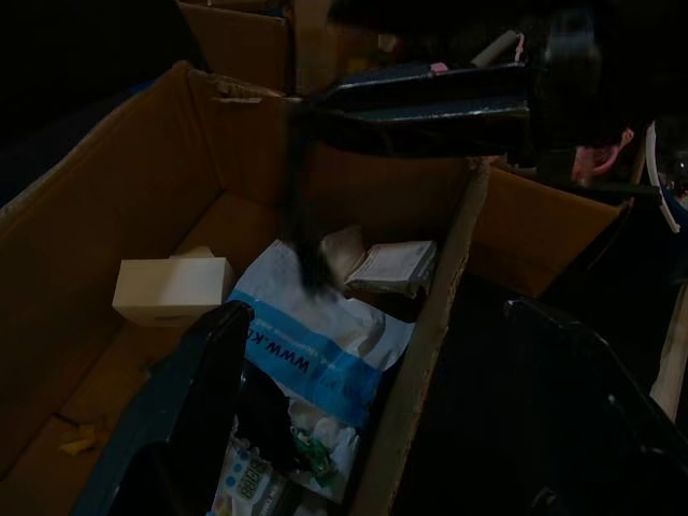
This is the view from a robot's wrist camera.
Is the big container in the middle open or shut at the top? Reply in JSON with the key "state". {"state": "open"}
Based on this photo, what's the distance between pixel x=67, y=409 and pixel x=515, y=313 (mm)? 375 mm
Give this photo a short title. Gripper over a box of odds and ends
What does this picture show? A dim view from a gripper looking down into a cardboard box that holds a blue and white plastic package, small pale boxes and other items.
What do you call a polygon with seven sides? A heptagon
Give an estimate of the distance between the small white carton near x=173, y=291 and the point near x=324, y=344. I need it in mm. 128 mm
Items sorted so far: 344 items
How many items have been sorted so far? So far, 344 items have been sorted.
Pixel x=209, y=295 is how far from the camera (mm)? 353 mm
